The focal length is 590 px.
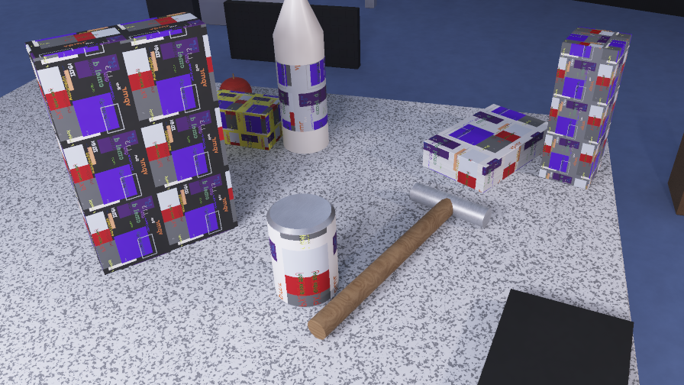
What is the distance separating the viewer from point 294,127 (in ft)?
3.070

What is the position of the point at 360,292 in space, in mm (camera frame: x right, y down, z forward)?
(21, 111, 651)

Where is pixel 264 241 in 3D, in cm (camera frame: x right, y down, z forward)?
(-10.1, 6.4, 76.8)

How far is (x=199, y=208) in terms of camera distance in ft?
2.458

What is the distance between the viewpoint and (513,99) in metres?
2.753

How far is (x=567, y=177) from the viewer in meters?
0.852

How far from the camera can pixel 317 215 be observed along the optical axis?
62.3 cm

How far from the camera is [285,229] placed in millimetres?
606

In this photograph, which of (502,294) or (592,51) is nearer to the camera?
(502,294)

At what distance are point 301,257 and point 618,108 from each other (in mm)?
2436

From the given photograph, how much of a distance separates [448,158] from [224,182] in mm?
328

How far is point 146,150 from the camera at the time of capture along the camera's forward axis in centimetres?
67.4

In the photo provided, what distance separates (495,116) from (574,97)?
17.2 cm

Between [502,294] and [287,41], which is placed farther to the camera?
[287,41]

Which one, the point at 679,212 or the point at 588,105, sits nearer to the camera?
the point at 588,105

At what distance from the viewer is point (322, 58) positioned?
2.936ft

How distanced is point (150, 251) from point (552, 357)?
481mm
